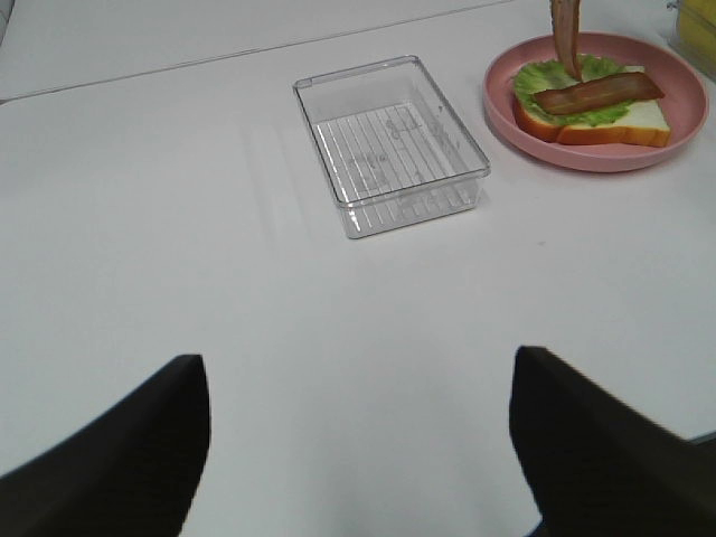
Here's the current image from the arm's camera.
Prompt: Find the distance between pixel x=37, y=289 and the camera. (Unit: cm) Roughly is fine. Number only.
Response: 46

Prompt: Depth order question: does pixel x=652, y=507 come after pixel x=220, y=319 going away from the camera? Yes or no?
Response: no

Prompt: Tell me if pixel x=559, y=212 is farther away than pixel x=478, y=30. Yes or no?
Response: no

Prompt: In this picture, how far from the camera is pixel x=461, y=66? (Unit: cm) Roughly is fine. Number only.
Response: 64

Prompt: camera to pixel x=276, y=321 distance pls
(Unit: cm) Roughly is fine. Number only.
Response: 43

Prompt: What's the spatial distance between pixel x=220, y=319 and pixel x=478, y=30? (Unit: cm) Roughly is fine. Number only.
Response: 49

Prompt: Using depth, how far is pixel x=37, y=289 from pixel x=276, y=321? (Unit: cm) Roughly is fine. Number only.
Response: 21

